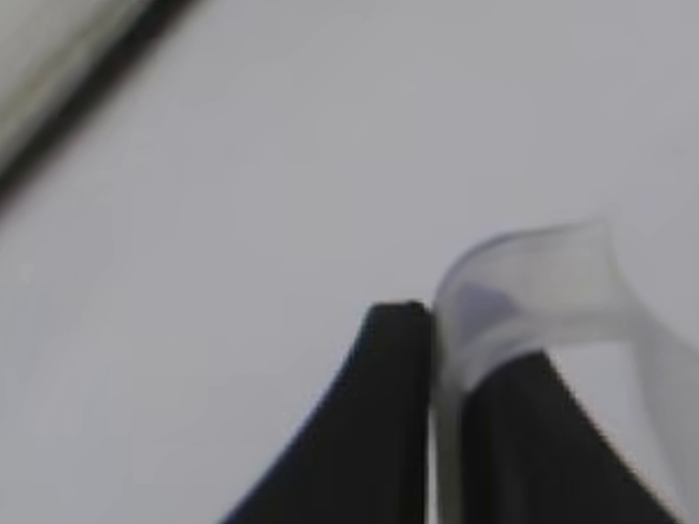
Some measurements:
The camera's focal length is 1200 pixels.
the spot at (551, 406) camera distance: 0.10m
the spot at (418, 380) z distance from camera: 0.10m
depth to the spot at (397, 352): 0.11m
